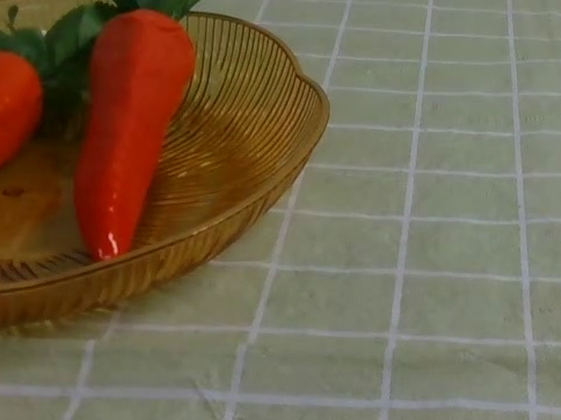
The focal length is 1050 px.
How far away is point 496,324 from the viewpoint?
38.1 centimetres

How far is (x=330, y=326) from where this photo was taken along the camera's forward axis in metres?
0.38

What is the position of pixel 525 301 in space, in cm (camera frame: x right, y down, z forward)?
(9.2, 3.5, 39.2)

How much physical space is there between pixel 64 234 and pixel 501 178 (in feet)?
0.61

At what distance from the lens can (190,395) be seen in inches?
13.97

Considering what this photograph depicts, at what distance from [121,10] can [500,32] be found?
0.735 feet

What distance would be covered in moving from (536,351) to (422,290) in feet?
0.17

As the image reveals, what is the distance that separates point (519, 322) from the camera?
0.38 meters

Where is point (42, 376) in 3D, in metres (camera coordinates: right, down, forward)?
(-0.077, 0.055, 0.366)

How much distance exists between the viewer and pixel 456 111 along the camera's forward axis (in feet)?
1.73

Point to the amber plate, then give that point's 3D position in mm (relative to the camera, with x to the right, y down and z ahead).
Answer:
[256, 125], at (-10, -36, 466)

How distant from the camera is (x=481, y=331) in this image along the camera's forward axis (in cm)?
37.7

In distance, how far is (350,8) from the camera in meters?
0.65

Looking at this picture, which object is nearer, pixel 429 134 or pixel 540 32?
pixel 429 134

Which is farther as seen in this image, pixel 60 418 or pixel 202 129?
pixel 202 129

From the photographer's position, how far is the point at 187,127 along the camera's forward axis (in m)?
0.49

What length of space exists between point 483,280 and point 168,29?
18.0 centimetres
